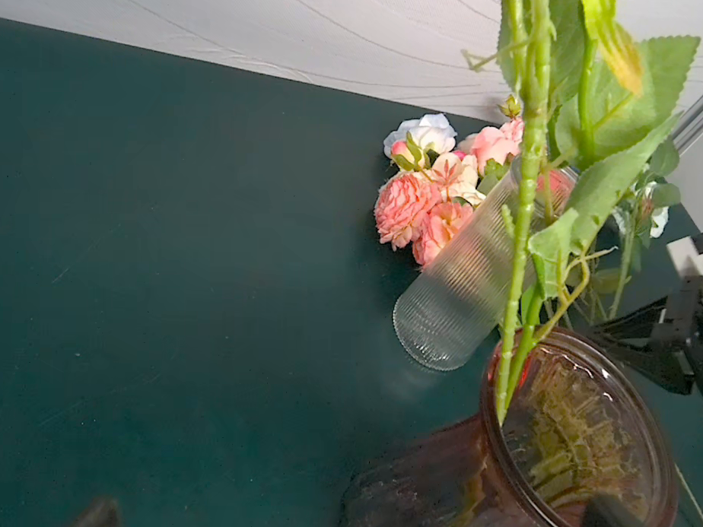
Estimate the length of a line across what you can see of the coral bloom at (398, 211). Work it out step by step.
Real size ≈ 7.4 cm
Edges: (381, 242), (420, 175)
Apparent size = √((420 - 381)² + (242 - 175)²) = 78 px
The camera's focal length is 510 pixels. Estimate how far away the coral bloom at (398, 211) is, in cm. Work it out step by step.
Depth = focal length · real size / apparent size = 510 · 7.4 / 78 = 48.4 cm
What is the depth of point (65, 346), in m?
0.380
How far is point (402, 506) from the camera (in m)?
0.307
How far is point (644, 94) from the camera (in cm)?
16.8
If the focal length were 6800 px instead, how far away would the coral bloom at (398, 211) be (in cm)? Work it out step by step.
Depth = focal length · real size / apparent size = 6800 · 7.4 / 78 = 645.1 cm
